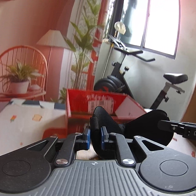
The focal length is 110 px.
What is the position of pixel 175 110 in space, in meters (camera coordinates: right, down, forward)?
(0.805, 0.119, 0.960)

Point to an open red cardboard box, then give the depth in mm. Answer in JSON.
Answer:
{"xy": [97, 102], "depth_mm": 495}

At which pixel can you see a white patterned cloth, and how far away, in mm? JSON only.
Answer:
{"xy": [18, 123], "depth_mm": 339}

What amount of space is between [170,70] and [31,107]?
3.976 ft

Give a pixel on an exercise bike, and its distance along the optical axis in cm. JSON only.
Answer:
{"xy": [175, 78], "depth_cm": 70.7}

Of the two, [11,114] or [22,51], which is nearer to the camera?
[11,114]

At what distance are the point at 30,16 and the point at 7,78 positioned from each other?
15.98 inches

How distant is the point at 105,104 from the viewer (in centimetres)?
50.9

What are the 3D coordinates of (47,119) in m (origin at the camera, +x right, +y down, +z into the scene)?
(-0.204, 0.085, 0.415)

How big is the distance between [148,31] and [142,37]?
0.441 ft

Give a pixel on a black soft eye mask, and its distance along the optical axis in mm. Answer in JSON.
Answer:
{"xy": [107, 120], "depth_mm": 148}

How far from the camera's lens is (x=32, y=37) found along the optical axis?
0.53m

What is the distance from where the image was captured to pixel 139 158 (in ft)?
0.23

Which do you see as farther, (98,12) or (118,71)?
(118,71)

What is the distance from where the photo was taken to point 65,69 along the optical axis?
31.13 inches

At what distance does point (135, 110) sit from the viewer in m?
0.44

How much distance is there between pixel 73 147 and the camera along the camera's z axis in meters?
0.07

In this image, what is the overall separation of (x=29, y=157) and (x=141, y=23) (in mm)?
1725

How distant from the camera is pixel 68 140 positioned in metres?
0.09

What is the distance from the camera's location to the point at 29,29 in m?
0.48

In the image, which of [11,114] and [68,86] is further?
[68,86]
